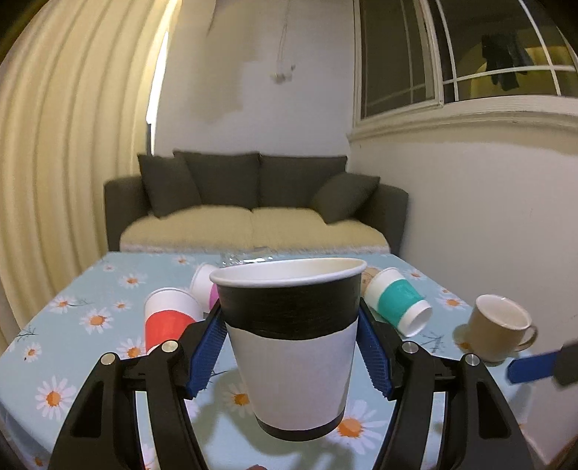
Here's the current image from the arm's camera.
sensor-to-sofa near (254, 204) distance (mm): 1321
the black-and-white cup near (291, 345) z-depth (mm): 74
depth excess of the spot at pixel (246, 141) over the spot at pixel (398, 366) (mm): 1324
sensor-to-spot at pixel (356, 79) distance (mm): 1309
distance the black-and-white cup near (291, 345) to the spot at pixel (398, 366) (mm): 40
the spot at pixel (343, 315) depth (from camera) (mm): 79
